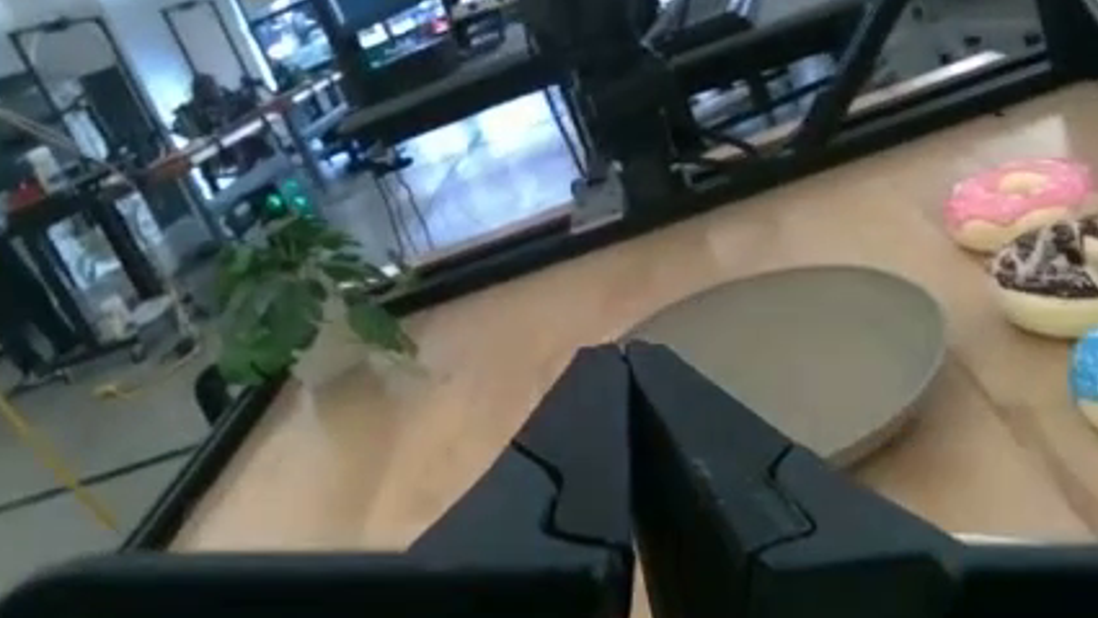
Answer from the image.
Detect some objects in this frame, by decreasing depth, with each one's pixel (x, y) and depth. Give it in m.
1. standing desk: [91, 197]; 3.635 m
2. green potted plant: [298, 298]; 0.655 m
3. pink frosted donut: [988, 210]; 0.484 m
4. round gray plate: [833, 358]; 0.442 m

